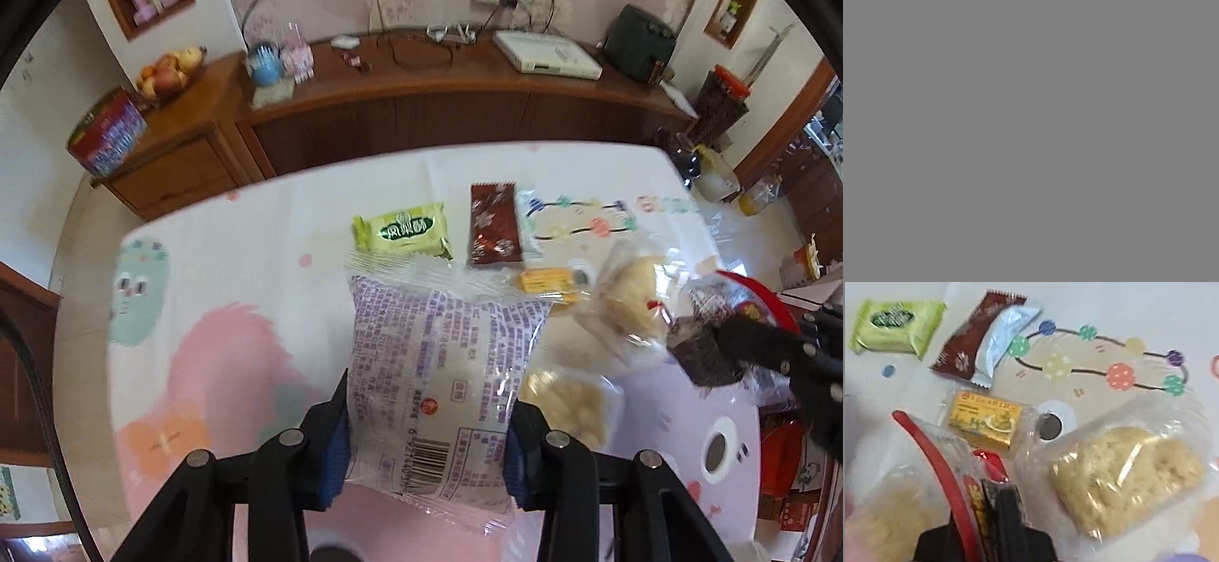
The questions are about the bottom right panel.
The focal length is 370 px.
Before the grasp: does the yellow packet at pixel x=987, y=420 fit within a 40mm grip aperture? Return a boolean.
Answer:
true
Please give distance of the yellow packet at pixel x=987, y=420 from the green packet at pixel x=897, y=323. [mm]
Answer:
106mm
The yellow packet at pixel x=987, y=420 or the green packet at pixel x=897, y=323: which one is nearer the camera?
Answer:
the yellow packet
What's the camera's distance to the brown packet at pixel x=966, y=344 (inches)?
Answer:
9.6in
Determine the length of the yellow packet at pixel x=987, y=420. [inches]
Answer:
1.7in
